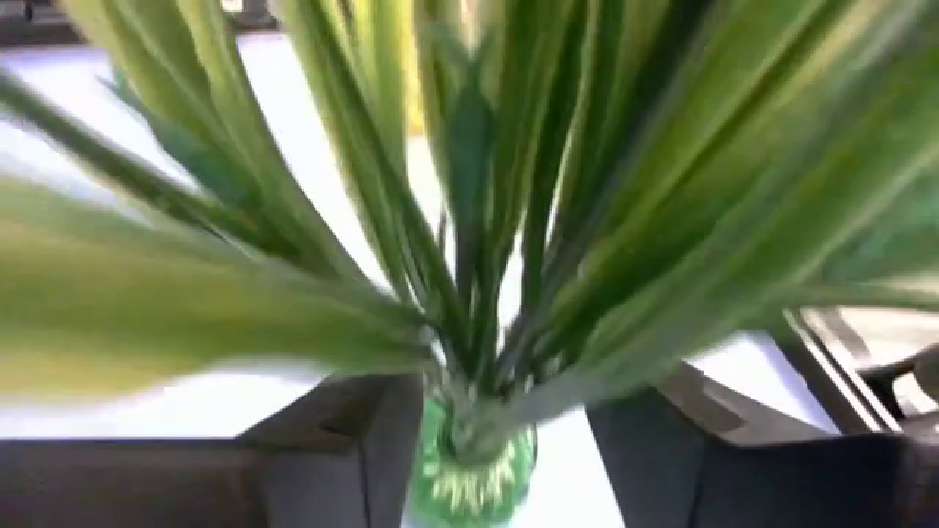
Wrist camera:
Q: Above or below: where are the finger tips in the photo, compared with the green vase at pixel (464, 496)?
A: above
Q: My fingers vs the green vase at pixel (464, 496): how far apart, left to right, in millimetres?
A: left 11 millimetres
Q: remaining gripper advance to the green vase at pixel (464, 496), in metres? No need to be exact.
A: roughly 0.04 metres
